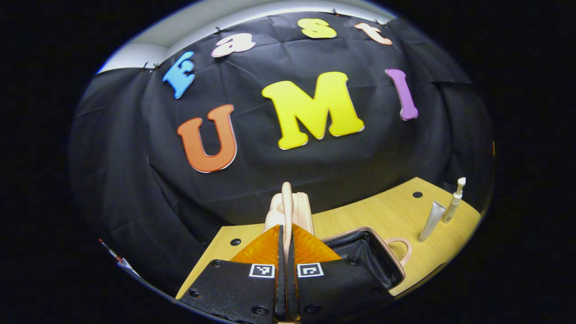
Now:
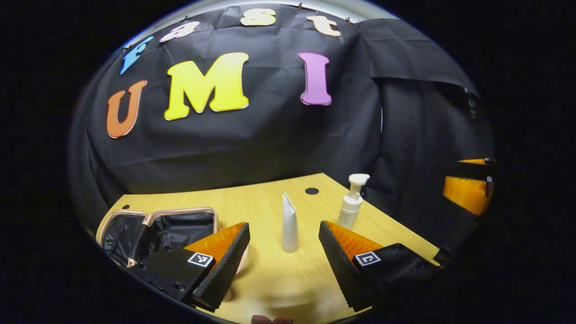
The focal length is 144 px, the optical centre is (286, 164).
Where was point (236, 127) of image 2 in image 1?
[359, 148]
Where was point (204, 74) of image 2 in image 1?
[312, 96]
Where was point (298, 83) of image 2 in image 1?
[394, 101]
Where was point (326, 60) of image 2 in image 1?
[404, 74]
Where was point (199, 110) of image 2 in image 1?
[319, 137]
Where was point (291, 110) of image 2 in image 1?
[397, 127]
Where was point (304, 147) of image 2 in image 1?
[406, 158]
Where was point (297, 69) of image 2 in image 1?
[389, 86]
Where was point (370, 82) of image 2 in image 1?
[432, 86]
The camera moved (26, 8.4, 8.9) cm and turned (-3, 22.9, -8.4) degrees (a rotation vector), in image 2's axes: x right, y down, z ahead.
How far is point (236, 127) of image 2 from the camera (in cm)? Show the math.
Match in image 1: (359, 148)
Lens distortion: too large to triangulate
Depth ≈ 49.4 cm
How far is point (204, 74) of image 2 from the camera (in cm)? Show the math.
Match in image 1: (312, 96)
Lens distortion: too large to triangulate
Depth ≈ 37.8 cm
